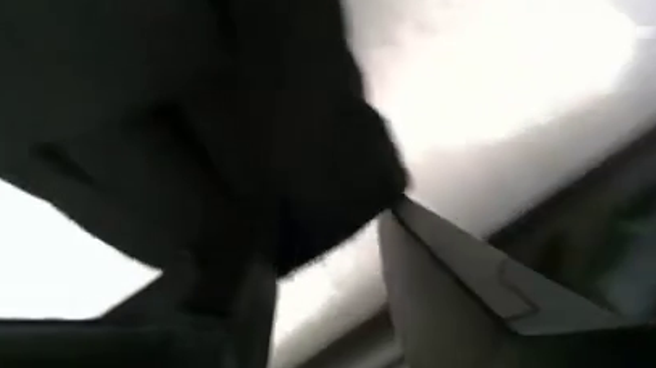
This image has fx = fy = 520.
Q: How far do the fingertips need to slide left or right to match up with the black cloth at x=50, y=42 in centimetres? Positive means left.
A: 6.9
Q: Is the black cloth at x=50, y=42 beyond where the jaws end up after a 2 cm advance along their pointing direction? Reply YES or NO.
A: YES
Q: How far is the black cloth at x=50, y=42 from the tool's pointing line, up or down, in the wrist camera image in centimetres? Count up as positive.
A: 2.8
